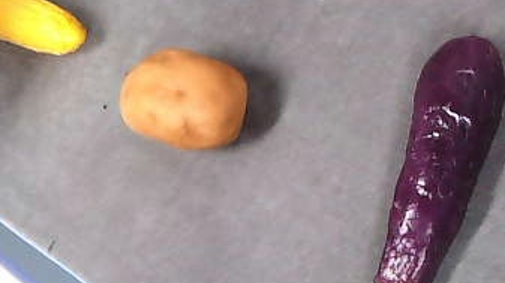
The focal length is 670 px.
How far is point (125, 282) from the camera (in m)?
0.465
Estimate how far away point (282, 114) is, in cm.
43.9
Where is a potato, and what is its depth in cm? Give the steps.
Position in the image: (182, 98)
Opposite edges: (125, 78), (243, 120)
Span in pixels = √((243 − 125)² + (120 − 78)²) = 125 px
Real span ≈ 8.4 cm
Depth = focal length × real span ÷ span in pixels = 670 × 8.4 ÷ 125 = 45.0 cm
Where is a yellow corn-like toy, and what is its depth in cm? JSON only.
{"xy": [2, 11], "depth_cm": 53.4}
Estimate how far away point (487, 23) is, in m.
0.391
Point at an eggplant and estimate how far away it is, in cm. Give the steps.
Position in the image: (460, 86)
Opposite edges: (398, 181), (469, 197)
Span in pixels = √((469 − 398)² + (197 − 181)²) = 73 px
Real span ≈ 3.7 cm
Depth = focal length × real span ÷ span in pixels = 670 × 3.7 ÷ 73 = 34.0 cm
